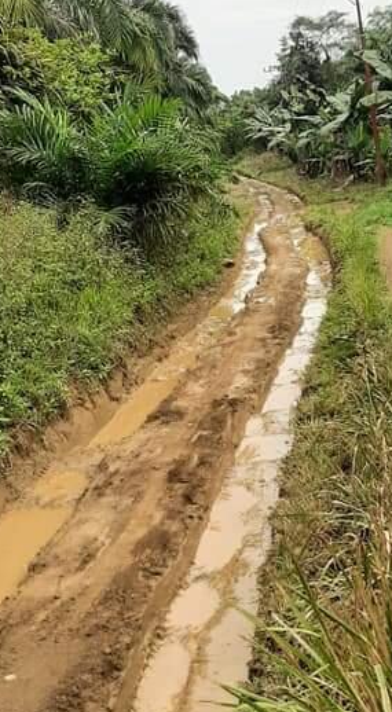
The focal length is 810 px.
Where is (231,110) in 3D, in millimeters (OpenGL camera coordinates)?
(1940, 13394, -43127)

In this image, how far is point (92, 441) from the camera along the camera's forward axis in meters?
6.65

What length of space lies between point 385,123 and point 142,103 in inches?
442

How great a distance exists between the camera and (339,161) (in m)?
23.7

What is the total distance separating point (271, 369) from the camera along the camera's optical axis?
8046 mm

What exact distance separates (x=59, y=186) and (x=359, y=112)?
448 inches

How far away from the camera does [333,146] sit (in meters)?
23.5

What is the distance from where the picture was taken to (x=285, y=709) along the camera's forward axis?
2254 mm

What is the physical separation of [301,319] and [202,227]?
4480 millimetres

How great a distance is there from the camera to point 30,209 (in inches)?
358

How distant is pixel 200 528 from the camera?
16.6 ft

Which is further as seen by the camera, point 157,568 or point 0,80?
point 0,80

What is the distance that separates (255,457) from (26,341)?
6.76ft

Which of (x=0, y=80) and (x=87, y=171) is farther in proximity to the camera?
(x=0, y=80)

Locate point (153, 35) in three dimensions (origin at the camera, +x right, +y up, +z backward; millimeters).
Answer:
(-1230, 9154, -22358)

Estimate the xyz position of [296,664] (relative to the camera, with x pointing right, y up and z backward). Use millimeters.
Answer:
(292, -881, -2462)

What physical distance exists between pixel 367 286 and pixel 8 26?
22.3ft

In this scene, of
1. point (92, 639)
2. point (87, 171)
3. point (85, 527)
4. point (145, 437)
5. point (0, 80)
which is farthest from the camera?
point (0, 80)

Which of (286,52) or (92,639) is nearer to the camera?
(92,639)

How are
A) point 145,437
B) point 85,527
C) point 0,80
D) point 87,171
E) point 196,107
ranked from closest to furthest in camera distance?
point 85,527
point 145,437
point 87,171
point 0,80
point 196,107

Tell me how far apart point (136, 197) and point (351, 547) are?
7.07 meters

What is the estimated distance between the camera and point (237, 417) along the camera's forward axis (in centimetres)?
673

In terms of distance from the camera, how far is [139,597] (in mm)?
4281
